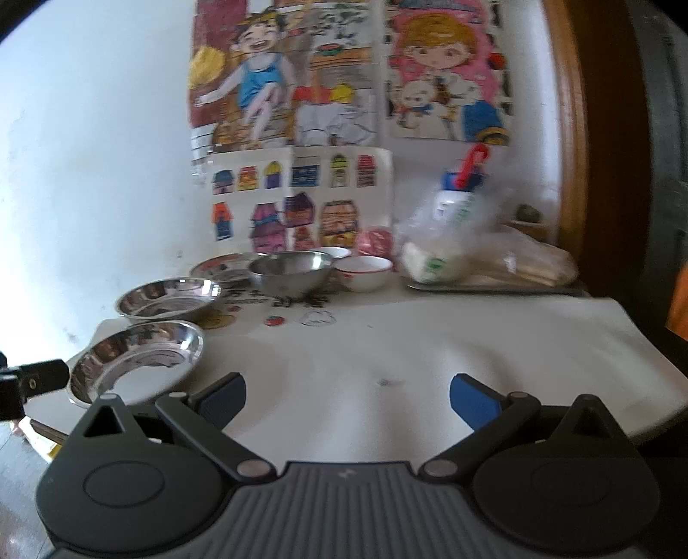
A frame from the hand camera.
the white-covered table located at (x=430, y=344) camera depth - 12.7 inches.
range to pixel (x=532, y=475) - 1.9 inches.
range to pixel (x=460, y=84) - 19.4 inches.
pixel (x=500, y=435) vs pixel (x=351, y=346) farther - Pixel (x=351, y=346).
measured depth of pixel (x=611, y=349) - 10.5 inches.
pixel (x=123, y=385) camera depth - 10.2 inches.
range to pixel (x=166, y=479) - 1.8 inches.
